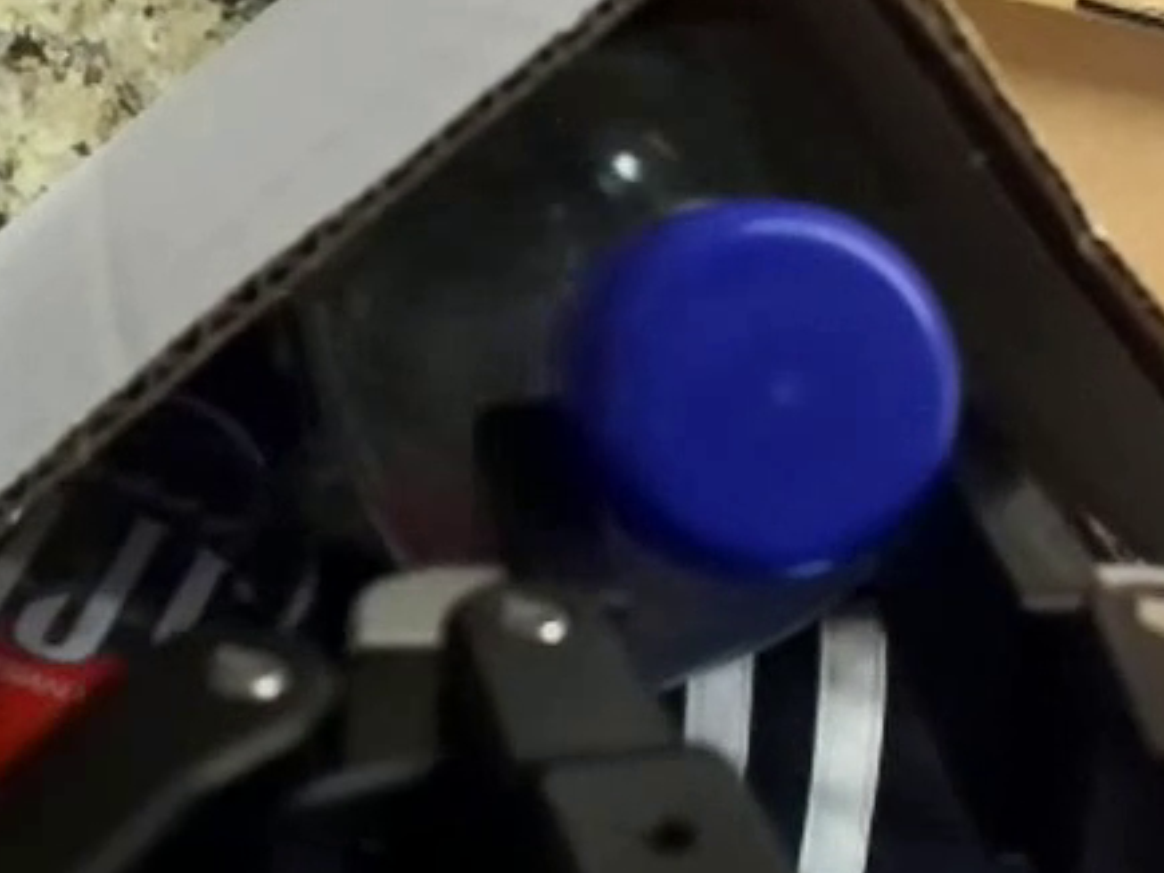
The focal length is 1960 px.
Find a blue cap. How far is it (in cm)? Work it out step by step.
Pixel: (761, 349)
Edge pixels: (560, 389), (959, 389)
Size in pixels = 959 − 560 = 399 px
Actual size ≈ 3.0 cm
Distance = focal length × actual size / size in pixels = 1960 × 3.0 / 399 = 14.7 cm
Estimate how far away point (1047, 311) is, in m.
0.187
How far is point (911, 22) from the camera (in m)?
0.171
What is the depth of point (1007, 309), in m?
0.191
